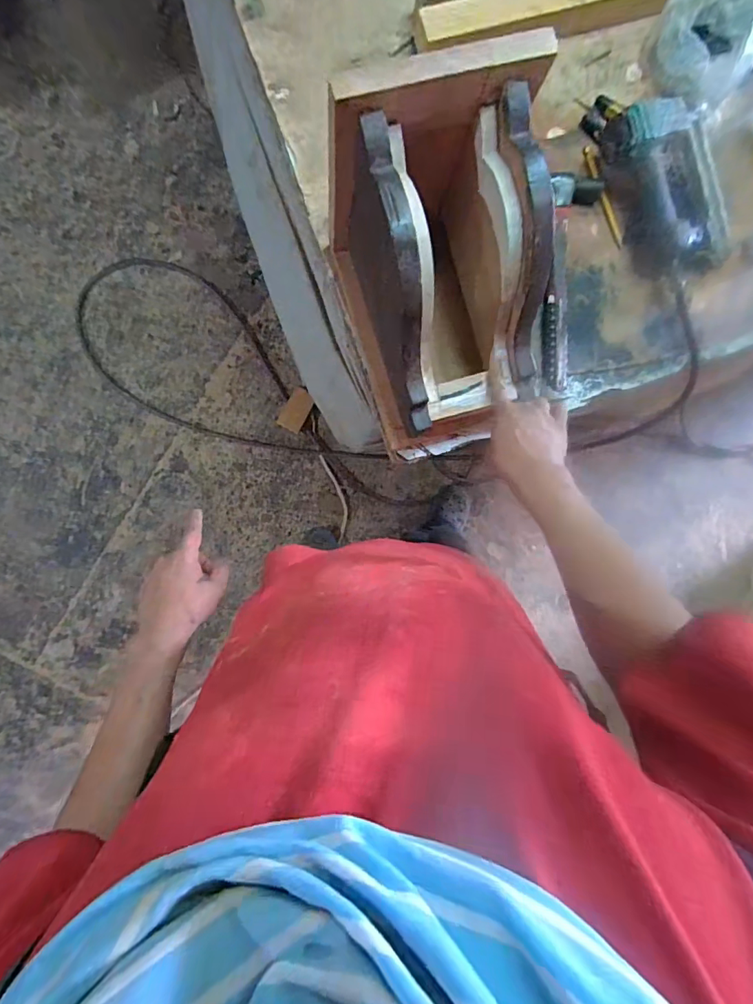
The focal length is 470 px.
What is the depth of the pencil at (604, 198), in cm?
69.8
